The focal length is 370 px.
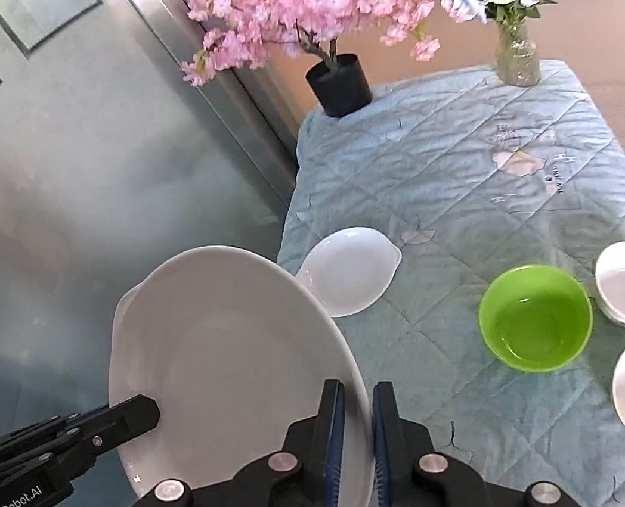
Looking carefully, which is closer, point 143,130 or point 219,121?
point 143,130

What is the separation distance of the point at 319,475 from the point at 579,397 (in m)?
0.363

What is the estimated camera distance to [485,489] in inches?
2.15

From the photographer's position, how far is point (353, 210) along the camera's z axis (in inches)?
23.05

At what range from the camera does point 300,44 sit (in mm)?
662

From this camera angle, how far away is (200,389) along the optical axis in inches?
6.16

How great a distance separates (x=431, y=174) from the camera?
0.559 meters

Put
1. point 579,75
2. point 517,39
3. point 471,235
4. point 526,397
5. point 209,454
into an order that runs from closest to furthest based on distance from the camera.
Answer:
point 209,454, point 526,397, point 471,235, point 517,39, point 579,75

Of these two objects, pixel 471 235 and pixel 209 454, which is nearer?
pixel 209 454

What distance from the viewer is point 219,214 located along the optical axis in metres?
1.032

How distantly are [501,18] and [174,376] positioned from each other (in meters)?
0.714

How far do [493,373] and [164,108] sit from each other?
2.917 ft

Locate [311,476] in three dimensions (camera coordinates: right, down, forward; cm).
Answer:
(-0.1, 4.6, 6.6)

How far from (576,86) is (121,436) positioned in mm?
849

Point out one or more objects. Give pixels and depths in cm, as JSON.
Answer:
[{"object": "table", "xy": [563, 191], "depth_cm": 42.8}]

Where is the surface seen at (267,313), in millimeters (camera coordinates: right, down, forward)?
(-17, 22, 135)

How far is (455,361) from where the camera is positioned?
0.375 meters

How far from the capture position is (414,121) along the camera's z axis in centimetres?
66.0
